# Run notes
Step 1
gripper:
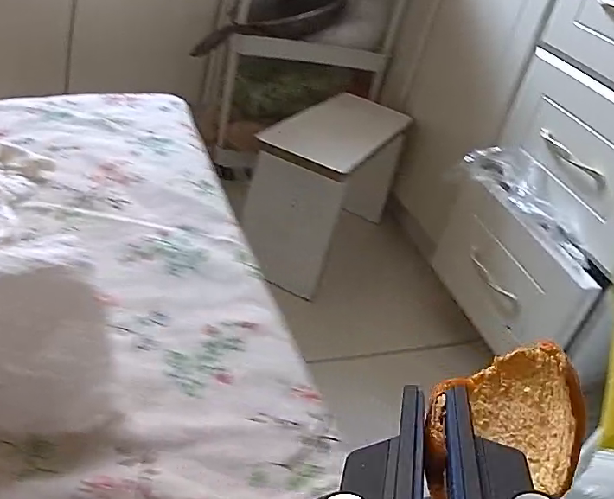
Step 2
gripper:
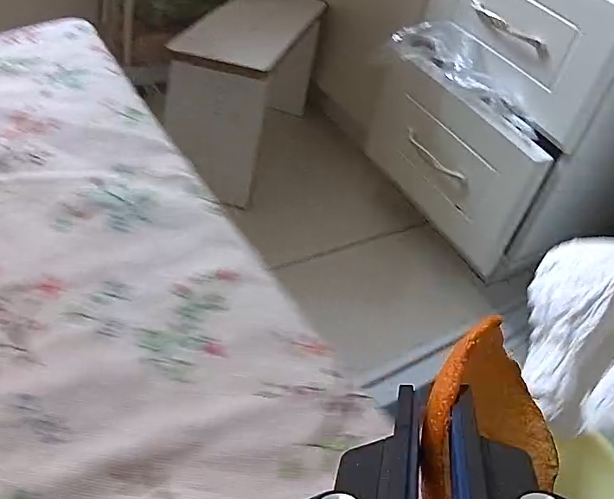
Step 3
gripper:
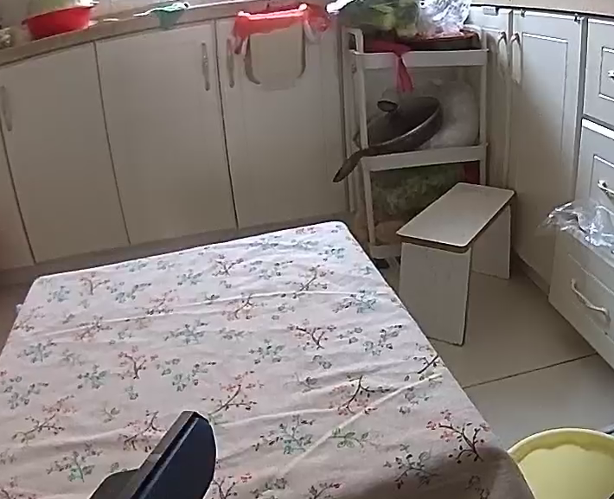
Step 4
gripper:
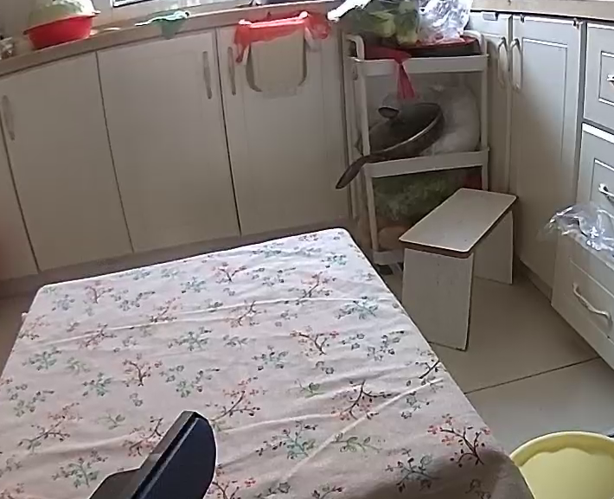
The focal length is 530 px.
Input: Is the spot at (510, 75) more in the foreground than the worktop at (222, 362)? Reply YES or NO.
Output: NO.
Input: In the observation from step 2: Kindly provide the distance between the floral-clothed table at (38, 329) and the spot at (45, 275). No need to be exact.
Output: Best guess: 27 mm.
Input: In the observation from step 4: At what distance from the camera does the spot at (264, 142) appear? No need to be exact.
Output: Depth: 1604 mm.
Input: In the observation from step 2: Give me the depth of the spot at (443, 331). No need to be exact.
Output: 773 mm or so.
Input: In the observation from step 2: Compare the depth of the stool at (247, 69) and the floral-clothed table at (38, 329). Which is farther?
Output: My answer is the stool.
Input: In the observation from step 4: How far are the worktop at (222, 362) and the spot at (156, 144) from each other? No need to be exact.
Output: Roughly 1157 mm.
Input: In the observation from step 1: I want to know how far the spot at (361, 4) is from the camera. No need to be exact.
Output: 1117 mm from the camera.
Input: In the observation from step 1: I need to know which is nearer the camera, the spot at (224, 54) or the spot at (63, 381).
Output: That would be the spot at (63, 381).
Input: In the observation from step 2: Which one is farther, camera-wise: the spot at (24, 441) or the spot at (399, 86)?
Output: The spot at (399, 86), it's more distant.
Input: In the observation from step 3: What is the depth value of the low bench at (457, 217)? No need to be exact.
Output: Roughly 1211 mm.
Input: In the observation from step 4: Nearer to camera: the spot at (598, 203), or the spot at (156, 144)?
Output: Looks like the spot at (598, 203).
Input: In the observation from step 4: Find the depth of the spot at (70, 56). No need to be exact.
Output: The spot at (70, 56) sits about 1415 mm away.
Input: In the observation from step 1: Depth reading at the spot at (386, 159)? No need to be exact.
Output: 1105 mm or so.
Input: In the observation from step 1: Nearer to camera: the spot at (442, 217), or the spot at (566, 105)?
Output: That's the spot at (566, 105).
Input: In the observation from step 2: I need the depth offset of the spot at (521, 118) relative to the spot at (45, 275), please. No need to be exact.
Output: The spot at (521, 118) is 465 mm farther back.
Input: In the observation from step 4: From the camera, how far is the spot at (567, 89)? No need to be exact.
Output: Close to 1002 mm.
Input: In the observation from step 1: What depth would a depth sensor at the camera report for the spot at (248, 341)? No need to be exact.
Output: It's about 252 mm away.
